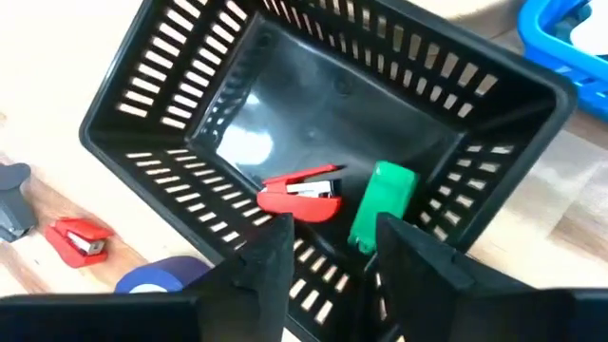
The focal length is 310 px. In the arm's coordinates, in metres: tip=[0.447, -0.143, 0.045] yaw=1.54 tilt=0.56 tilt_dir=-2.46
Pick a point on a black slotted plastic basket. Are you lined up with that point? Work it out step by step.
Black slotted plastic basket: pixel (258, 89)
Where the gripper would land: (357, 217)
Offset right in the picture ≈ -0.055 m
Offset up in the picture ≈ 0.064 m
Picture right, in the arm's axes = (cos(yaw), sin(yaw)) = (cos(1.54), sin(1.54)) = (0.031, 1.000)
Picture up, in the arm's axes = (-sin(yaw), cos(yaw)) = (-1.000, 0.031)
Move = offset right × picture right + offset up × picture up = -0.055 × (0.031, 1.000) + 0.064 × (-1.000, 0.031) = (-0.066, -0.053) m
Target = tip + move = (0.447, -0.143) + (-0.066, -0.053) = (0.381, -0.196) m
Distance to move = √((-0.066)² + (-0.053)²) = 0.085 m
Lined up (within 0.02 m)? 0.085 ≥ 0.02, so no
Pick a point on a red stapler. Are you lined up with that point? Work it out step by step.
Red stapler: pixel (309, 199)
Where the gripper would land: (357, 217)
Offset right in the picture ≈ -0.021 m
Offset up in the picture ≈ 0.007 m
Picture right, in the arm's axes = (cos(yaw), sin(yaw)) = (cos(1.54), sin(1.54)) = (0.031, 1.000)
Picture up, in the arm's axes = (-sin(yaw), cos(yaw)) = (-1.000, 0.031)
Move = offset right × picture right + offset up × picture up = -0.021 × (0.031, 1.000) + 0.007 × (-1.000, 0.031) = (-0.008, -0.021) m
Target = tip + move = (0.447, -0.143) + (-0.008, -0.021) = (0.439, -0.164) m
Distance to move = √((-0.008)² + (-0.021)²) = 0.022 m
Lined up (within 0.02 m)? 0.022 ≥ 0.02, so no
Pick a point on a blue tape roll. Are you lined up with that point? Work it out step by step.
Blue tape roll: pixel (165, 275)
Where the gripper would land: (357, 217)
Offset right in the picture ≈ -0.099 m
Offset up in the picture ≈ -0.034 m
Picture right, in the arm's axes = (cos(yaw), sin(yaw)) = (cos(1.54), sin(1.54)) = (0.031, 1.000)
Picture up, in the arm's axes = (-sin(yaw), cos(yaw)) = (-1.000, 0.031)
Move = offset right × picture right + offset up × picture up = -0.099 × (0.031, 1.000) + (-0.034) × (-1.000, 0.031) = (0.031, -0.100) m
Target = tip + move = (0.447, -0.143) + (0.031, -0.100) = (0.478, -0.243) m
Distance to move = √(0.031² + (-0.100)²) = 0.105 m
Lined up (within 0.02 m)? 0.105 ≥ 0.02, so no
